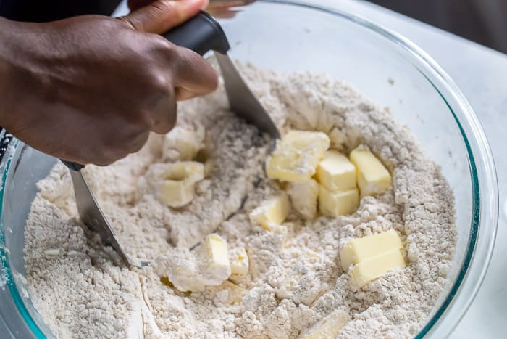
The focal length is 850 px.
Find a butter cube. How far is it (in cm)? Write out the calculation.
Position in the image: (297, 156)
Opposite edges: (268, 176), (327, 135)
Apparent span = sqrt((327 - 268)^2 + (176 - 135)^2) = 72 px
Real span ≈ 3.7 cm
Distance = focal length * real span / apparent span = 850 * 3.7 / 72 = 43.7 cm
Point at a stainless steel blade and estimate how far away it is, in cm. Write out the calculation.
Position in the image: (94, 214)
Opposite edges: (69, 170), (129, 265)
Apparent span = sqrt((129 - 69)^2 + (265 - 170)^2) = 112 px
Real span ≈ 5.4 cm
Distance = focal length * real span / apparent span = 850 * 5.4 / 112 = 41.0 cm
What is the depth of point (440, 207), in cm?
40.9
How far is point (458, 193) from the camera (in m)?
0.411
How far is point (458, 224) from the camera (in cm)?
39.7
